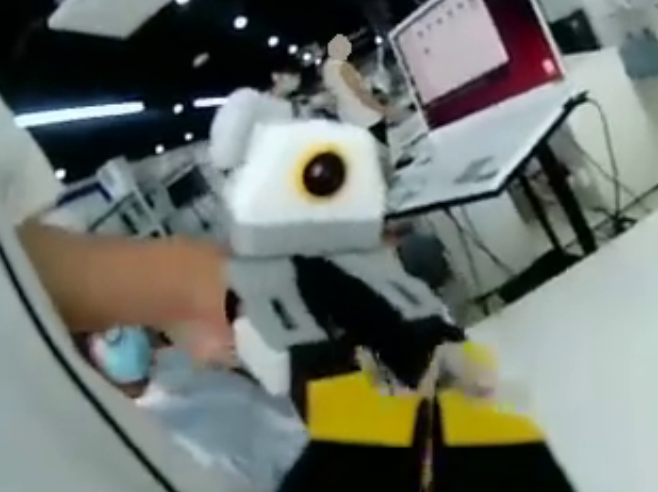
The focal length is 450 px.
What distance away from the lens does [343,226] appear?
21.4 centimetres

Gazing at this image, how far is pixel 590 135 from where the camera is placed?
1.819 meters

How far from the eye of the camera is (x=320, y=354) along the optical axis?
16.0cm

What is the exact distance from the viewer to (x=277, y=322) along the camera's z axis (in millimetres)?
175

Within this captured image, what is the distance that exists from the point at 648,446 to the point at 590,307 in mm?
216

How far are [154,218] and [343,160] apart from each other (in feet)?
18.572

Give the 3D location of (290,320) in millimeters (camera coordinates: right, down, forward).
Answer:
(-16, 30, 177)

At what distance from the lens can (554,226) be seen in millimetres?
1978

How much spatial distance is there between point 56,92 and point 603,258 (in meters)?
4.793

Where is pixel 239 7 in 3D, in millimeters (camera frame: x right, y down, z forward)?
(-1090, -2537, 4324)

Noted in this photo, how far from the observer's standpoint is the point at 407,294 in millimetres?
200

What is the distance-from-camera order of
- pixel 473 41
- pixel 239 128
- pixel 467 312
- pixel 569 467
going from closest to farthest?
pixel 239 128, pixel 569 467, pixel 473 41, pixel 467 312

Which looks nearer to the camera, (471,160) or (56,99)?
(471,160)

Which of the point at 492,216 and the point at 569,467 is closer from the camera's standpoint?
the point at 569,467

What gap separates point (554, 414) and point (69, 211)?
18.523ft

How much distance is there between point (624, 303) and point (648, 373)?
11.6cm

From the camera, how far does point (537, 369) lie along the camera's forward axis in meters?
0.423

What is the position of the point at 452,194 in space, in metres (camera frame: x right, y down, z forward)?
(0.154, -0.064, 0.540)

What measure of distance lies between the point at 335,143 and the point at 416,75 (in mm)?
714

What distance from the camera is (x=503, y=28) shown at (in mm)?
598

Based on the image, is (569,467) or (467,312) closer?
(569,467)

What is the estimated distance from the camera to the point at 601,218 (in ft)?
6.434

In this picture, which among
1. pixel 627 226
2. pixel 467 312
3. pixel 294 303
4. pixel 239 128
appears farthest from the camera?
pixel 467 312
